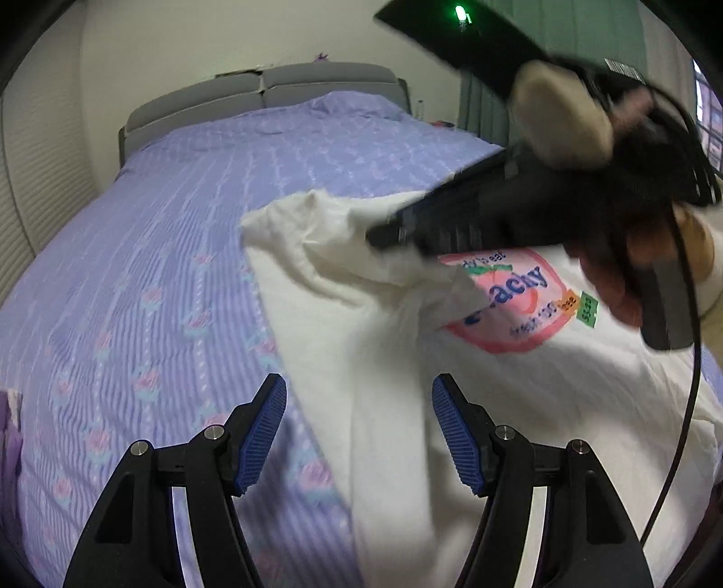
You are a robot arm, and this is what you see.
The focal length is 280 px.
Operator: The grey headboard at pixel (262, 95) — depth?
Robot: 120.2 centimeters
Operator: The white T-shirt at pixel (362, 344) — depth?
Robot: 17.6 centimeters
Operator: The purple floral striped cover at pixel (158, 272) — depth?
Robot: 23.4 centimeters
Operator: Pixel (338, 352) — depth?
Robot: 17.1 centimeters
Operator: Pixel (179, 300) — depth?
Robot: 20.6 centimeters
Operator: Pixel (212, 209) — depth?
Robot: 33.1 centimeters
